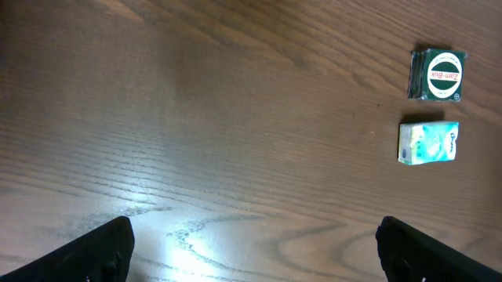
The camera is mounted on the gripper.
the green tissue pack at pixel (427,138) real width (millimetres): 53
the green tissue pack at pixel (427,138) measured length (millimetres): 74
